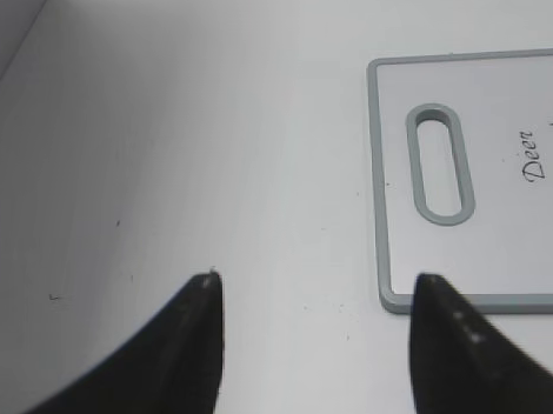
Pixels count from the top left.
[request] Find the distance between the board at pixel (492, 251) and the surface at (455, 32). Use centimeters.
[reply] 21.8
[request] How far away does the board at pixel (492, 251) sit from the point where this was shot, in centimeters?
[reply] 35.8
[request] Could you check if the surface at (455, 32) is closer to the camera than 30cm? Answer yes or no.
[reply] no
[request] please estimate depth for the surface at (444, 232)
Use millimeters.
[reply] 370
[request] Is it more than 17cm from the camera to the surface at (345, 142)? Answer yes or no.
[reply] yes
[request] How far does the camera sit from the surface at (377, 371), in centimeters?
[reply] 33.2
